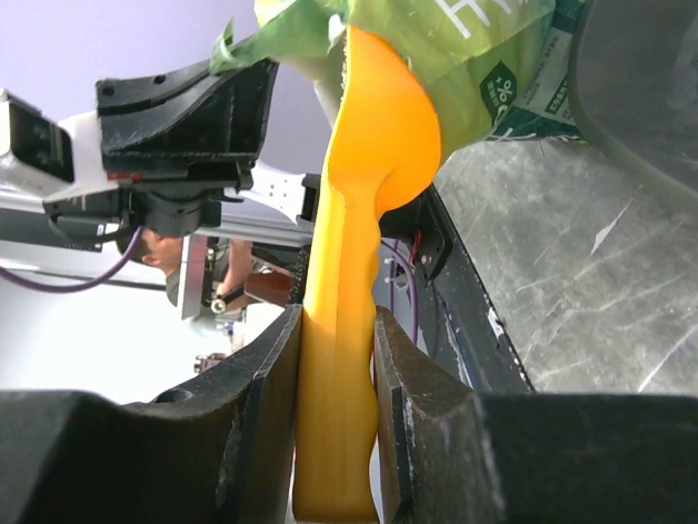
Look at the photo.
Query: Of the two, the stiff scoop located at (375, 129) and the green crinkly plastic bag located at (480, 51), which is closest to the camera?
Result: Looking at the stiff scoop located at (375, 129) and the green crinkly plastic bag located at (480, 51), what sits nearer the lens is the stiff scoop.
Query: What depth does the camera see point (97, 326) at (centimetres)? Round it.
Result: The distance from the camera to point (97, 326) is 281 cm.
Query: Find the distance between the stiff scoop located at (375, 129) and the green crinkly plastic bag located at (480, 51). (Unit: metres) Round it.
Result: Between the stiff scoop located at (375, 129) and the green crinkly plastic bag located at (480, 51), the distance is 0.08 m.
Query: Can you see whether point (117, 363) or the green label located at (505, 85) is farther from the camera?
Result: Comparing the green label located at (505, 85) and point (117, 363), the more distant object is point (117, 363).
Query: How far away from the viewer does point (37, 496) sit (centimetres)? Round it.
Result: Point (37, 496) has a depth from the camera of 3 cm.
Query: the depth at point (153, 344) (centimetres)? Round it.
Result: Point (153, 344) is at a depth of 285 cm.
